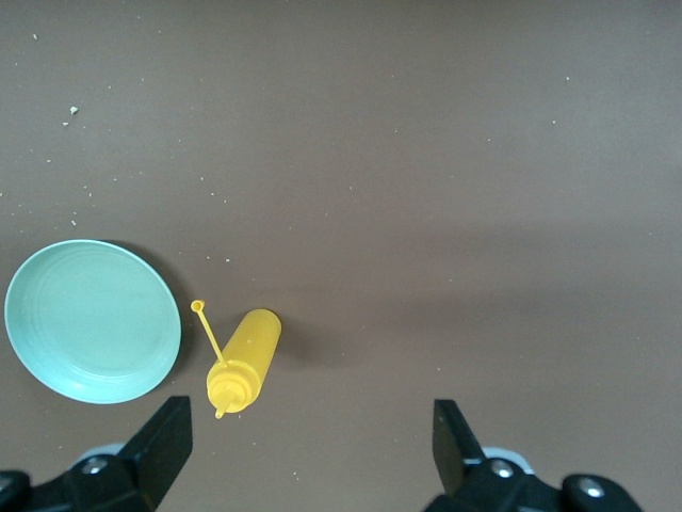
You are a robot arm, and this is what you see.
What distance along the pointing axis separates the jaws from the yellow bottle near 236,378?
17.8 centimeters
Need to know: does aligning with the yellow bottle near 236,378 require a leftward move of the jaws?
yes
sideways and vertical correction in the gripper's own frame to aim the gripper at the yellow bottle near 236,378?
7.8 centimeters left and 6.2 centimeters down
